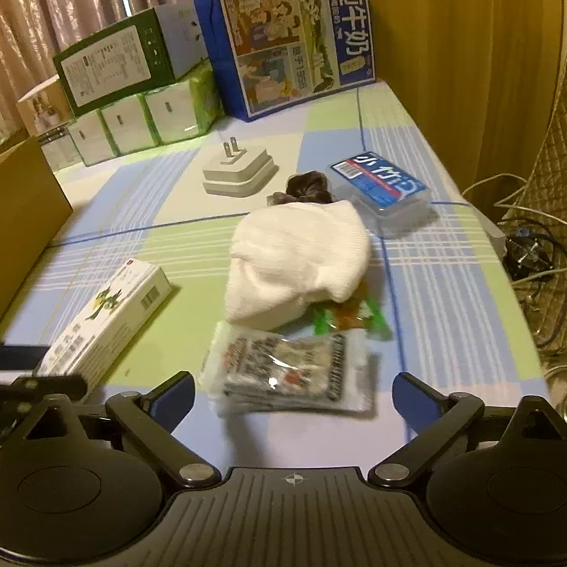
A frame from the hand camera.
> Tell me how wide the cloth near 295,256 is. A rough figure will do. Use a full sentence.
A gripper closing on the cloth near 295,256 needs an opening of about 8cm.
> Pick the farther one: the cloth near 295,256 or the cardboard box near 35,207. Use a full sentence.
Between the cloth near 295,256 and the cardboard box near 35,207, the greater distance from the camera belongs to the cardboard box.
